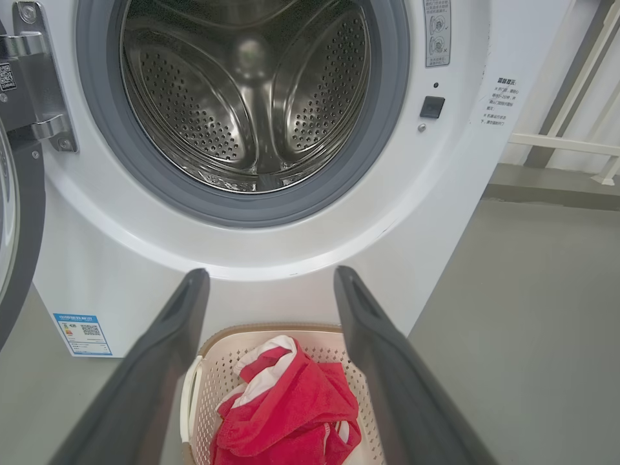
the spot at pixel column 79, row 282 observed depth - 0.402 metres
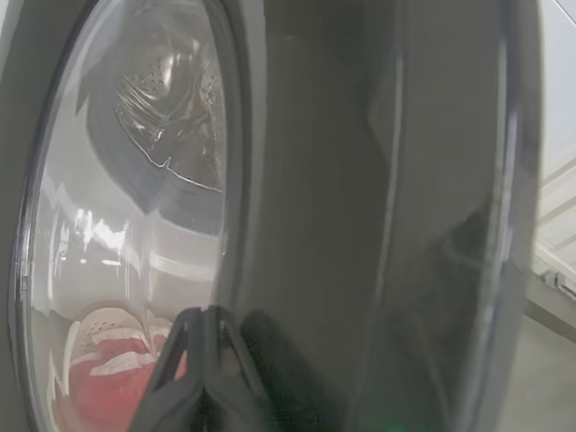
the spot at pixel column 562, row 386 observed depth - 1.690 metres
